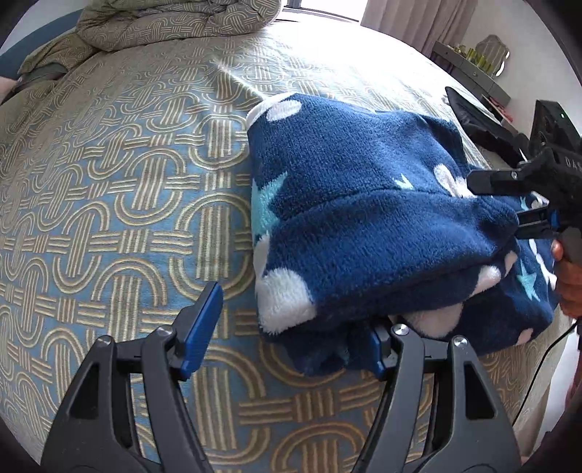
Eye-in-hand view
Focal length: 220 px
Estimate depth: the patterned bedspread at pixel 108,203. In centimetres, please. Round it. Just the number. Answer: 15
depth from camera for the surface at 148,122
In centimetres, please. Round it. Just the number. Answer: 20
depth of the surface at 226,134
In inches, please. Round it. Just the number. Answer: 8
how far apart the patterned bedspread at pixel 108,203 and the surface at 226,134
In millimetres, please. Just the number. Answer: 133
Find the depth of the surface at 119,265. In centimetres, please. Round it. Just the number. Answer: 13
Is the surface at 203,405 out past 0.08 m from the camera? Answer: yes
